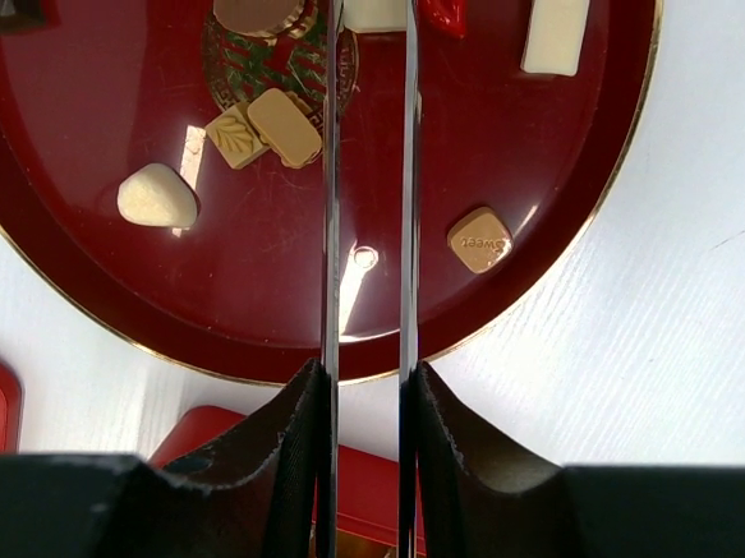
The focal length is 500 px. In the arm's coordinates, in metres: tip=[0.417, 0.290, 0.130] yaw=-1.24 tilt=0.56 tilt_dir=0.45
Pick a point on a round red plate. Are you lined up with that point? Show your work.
Round red plate: at (107, 92)
Spot straight below the gripper: (387, 275)
Offset right in the image: about -0.129 m
Offset up in the image: about 0.084 m
Image right, in the arm's axes = (cos(yaw), sin(yaw)) = (cos(-1.24), sin(-1.24)) = (0.325, -0.946)
Image up, in the arm's axes = (-sin(yaw), cos(yaw)) = (0.946, 0.325)
Move = offset right * image right + offset up * image up = -0.129 * (0.325, -0.946) + 0.084 * (0.946, 0.325) = (0.038, 0.149) m
Goal = tip + move = (0.417, 0.290) + (0.038, 0.149) = (0.455, 0.439) m
Length of the move = sqrt(0.038^2 + 0.149^2) = 0.154 m
Lined up (within 0.02 m)? 0.154 >= 0.02, so no
